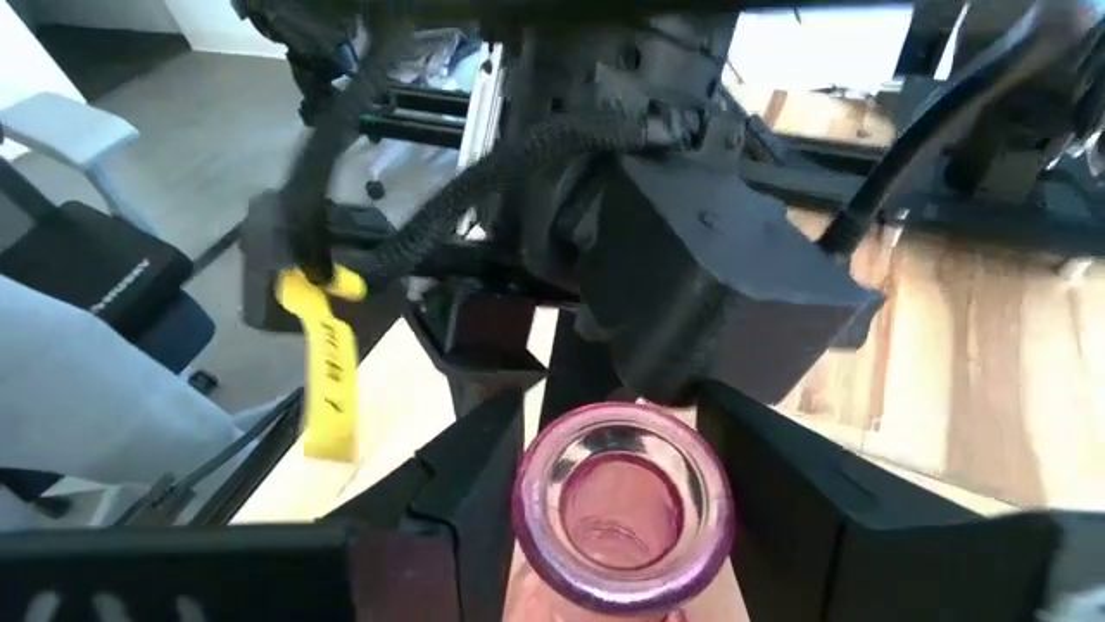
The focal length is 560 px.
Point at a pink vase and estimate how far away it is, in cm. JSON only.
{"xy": [624, 500], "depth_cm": 8.7}
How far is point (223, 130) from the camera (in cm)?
240.9
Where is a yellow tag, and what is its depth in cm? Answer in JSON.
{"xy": [332, 339], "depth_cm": 10.8}
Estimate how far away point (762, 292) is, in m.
0.099
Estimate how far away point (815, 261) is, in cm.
11.8
